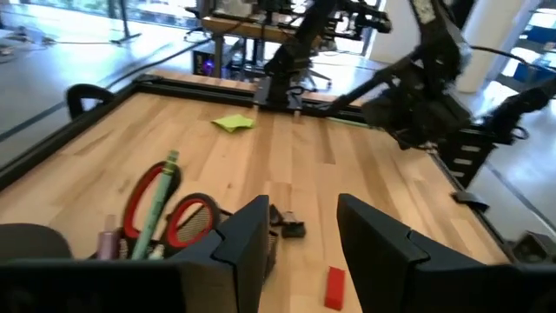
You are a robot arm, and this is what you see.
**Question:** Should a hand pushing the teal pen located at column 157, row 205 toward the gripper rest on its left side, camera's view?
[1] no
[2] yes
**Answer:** 2

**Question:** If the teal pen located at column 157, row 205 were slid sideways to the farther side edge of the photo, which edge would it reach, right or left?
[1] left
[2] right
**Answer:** 2

